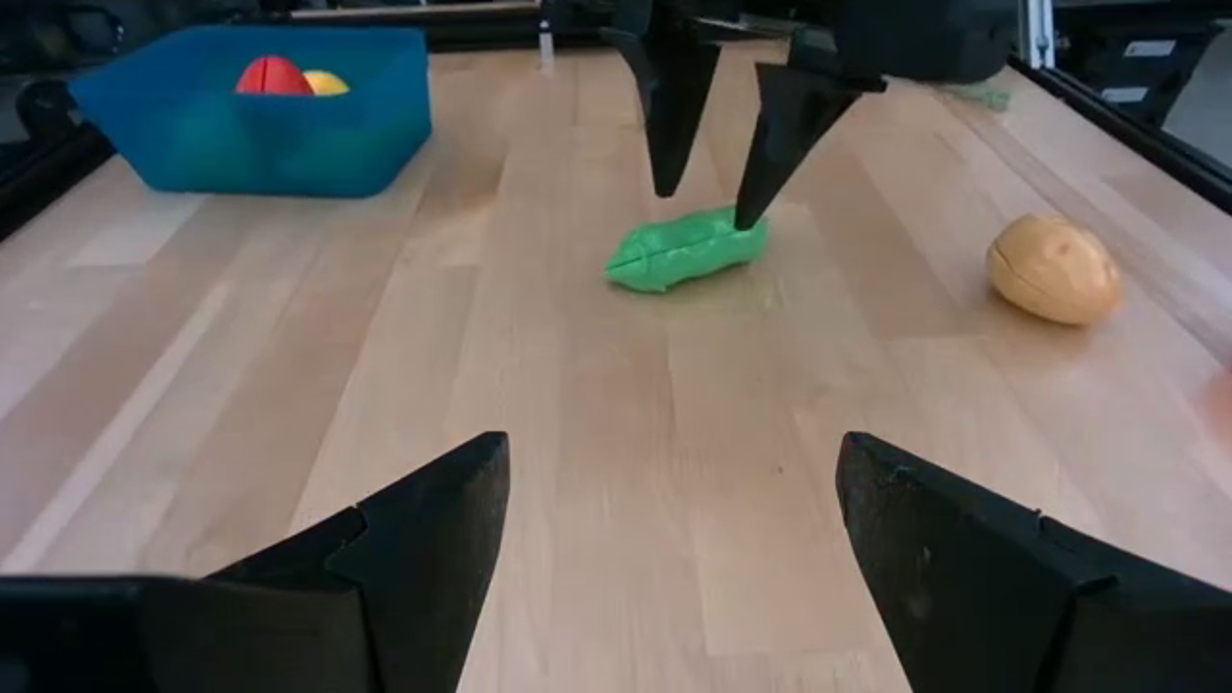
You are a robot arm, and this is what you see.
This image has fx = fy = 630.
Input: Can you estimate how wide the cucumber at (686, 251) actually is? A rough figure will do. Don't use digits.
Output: three centimetres
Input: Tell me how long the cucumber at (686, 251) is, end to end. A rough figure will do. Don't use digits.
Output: eight centimetres
